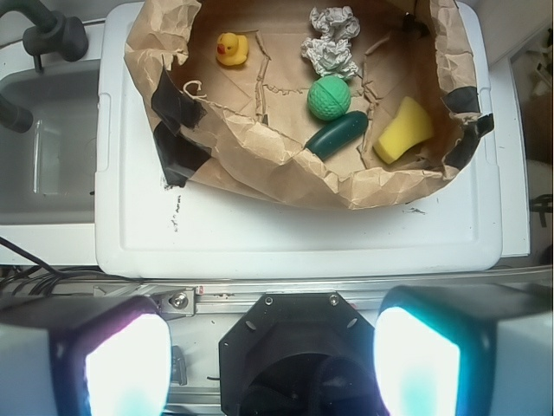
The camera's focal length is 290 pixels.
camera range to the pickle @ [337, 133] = 26.0 cm
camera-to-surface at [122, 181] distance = 26.8 cm
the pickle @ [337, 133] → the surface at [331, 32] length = 9.9 cm
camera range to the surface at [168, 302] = 25.7 cm
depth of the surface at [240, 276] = 25.9 cm
